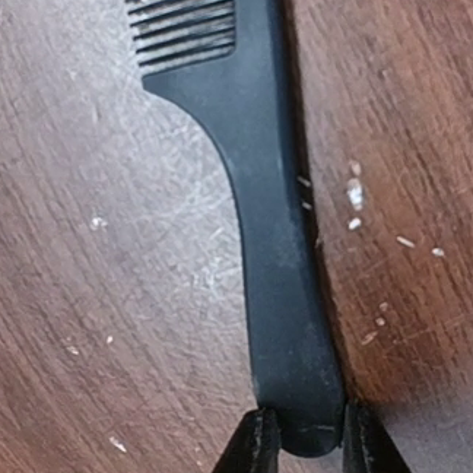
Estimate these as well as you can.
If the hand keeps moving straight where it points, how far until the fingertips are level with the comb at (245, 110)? Around 1.2 centimeters to go.
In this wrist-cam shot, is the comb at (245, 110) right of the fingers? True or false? false
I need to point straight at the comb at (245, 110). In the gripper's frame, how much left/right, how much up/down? Move the gripper 1.1 centimeters to the left and 6.4 centimeters up.
